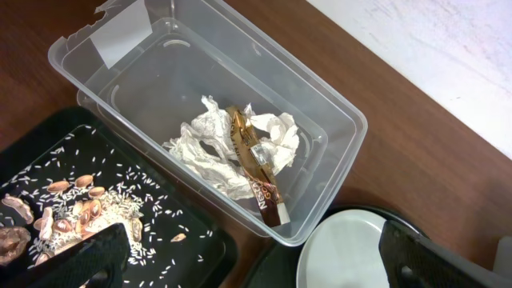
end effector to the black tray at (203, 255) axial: 6.3 inches
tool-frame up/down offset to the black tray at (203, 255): 7.8 inches down
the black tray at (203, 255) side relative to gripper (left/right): Left
